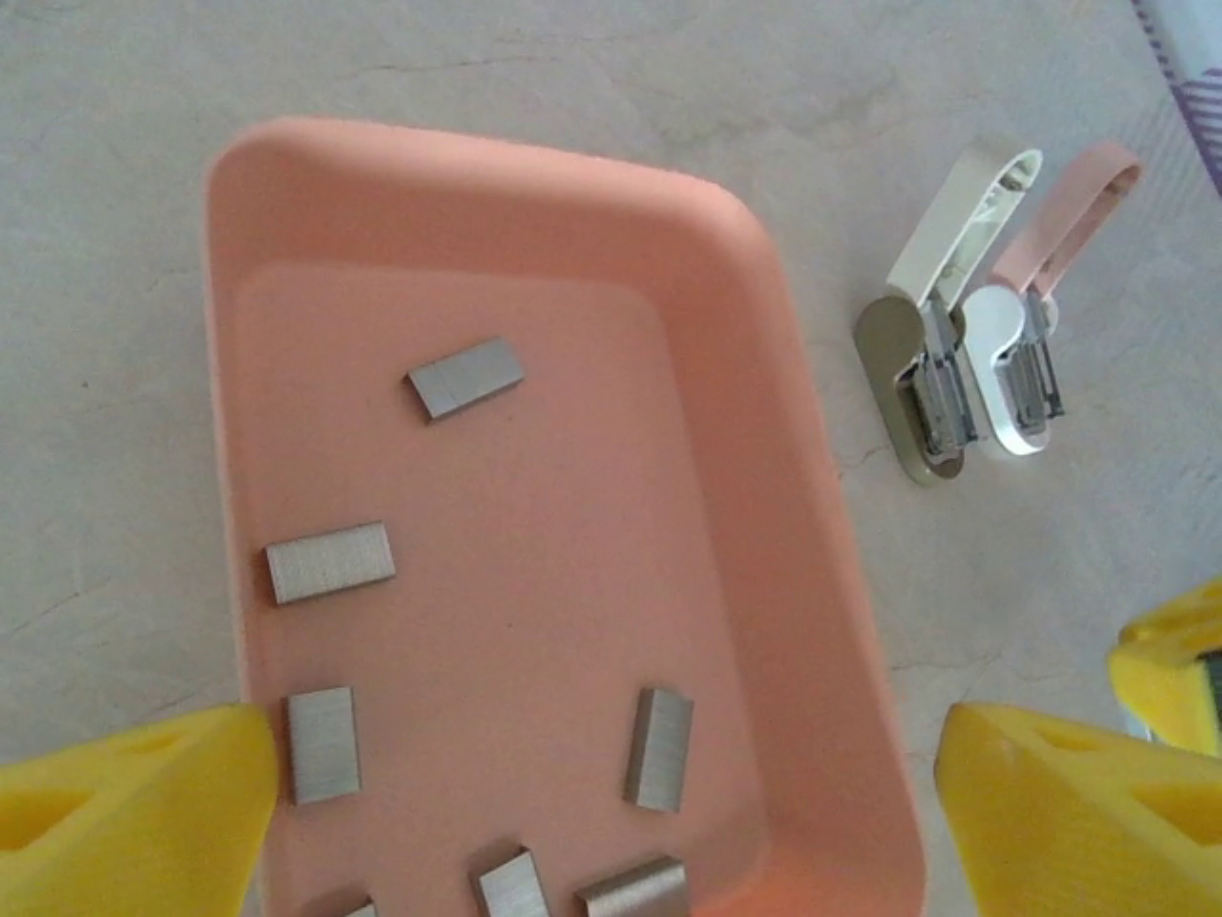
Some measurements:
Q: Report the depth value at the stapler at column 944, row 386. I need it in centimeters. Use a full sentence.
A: The range from the camera to the stapler at column 944, row 386 is 25.3 centimeters.
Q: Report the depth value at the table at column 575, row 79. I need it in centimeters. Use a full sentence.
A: The range from the camera to the table at column 575, row 79 is 23.3 centimeters.
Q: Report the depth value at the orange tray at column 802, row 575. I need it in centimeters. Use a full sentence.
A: The range from the camera to the orange tray at column 802, row 575 is 18.4 centimeters.
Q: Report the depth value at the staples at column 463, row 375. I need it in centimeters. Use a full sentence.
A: The range from the camera to the staples at column 463, row 375 is 18.0 centimeters.
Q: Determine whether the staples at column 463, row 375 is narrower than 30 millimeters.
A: Yes.
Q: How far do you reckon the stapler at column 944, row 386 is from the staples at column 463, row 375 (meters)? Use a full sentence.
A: A straight line from the stapler at column 944, row 386 to the staples at column 463, row 375 would be 0.167 meters long.
